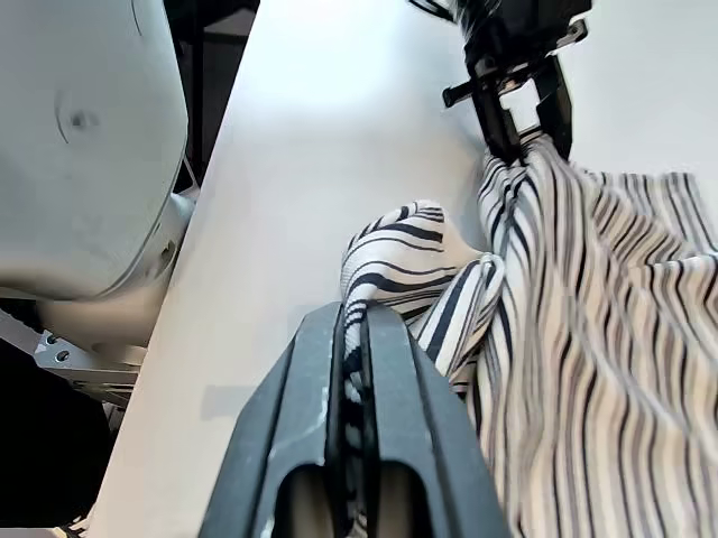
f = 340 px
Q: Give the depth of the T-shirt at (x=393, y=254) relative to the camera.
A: Roughly 0.105 metres from the viewpoint.
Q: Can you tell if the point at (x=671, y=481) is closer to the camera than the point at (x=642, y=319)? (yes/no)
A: Yes.
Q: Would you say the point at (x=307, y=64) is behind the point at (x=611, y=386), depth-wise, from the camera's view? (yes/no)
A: Yes.
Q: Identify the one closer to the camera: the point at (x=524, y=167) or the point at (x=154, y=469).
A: The point at (x=154, y=469) is closest.
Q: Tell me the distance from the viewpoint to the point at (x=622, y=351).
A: It's roughly 0.178 metres from the lens.
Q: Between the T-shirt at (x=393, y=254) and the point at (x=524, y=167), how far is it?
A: Around 0.183 metres.
